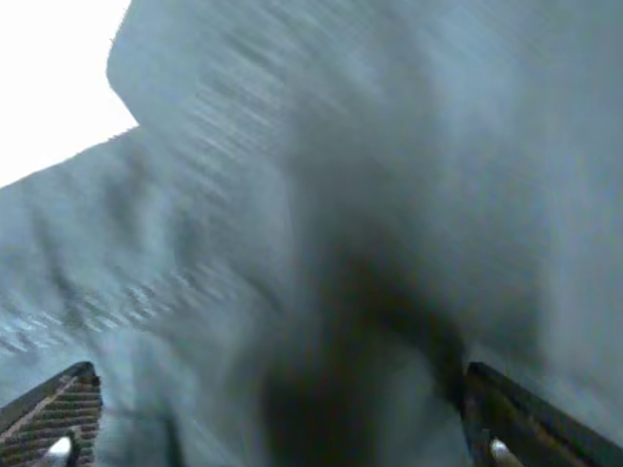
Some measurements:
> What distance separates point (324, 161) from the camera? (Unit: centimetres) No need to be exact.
Approx. 11 cm
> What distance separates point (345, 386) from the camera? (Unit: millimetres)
Approx. 124 mm
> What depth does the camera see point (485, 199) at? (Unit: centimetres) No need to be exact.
Approx. 12 cm
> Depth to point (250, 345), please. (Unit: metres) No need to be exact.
Approx. 0.12 m
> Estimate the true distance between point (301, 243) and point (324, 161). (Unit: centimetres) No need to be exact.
Approx. 2 cm
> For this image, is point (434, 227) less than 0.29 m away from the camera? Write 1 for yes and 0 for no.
1
